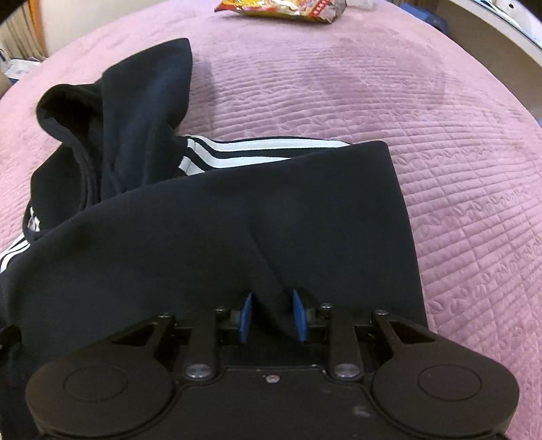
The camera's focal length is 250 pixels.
how much further is the point at (82, 200) than the point at (257, 191) from the cam
A: 5.2 cm
B: 3.2 cm
Answer: B
how much further is the point at (107, 129) than the point at (260, 228) from the cam
A: 5.7 cm
B: 3.4 cm
Answer: A
how much further is the point at (304, 82) than the point at (178, 258) from the cam
A: 13.6 cm
B: 22.4 cm
Answer: A
what is distance of the point at (358, 276) to the camera
A: 13.8 cm
B: 21.3 cm
C: 50.3 cm
D: 32.7 cm
Answer: A
